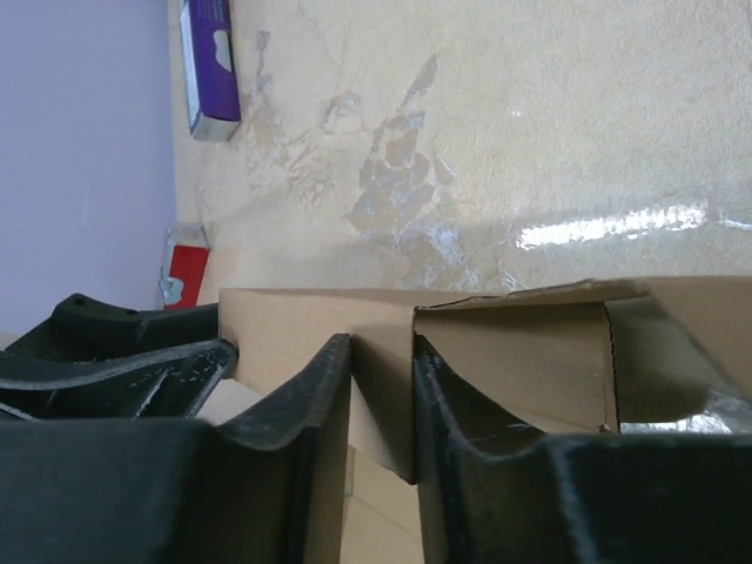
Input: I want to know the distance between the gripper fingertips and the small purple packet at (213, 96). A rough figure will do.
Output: Around 411 mm to the small purple packet at (213, 96).
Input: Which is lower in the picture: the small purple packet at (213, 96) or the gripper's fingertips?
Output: The gripper's fingertips are lower in the picture.
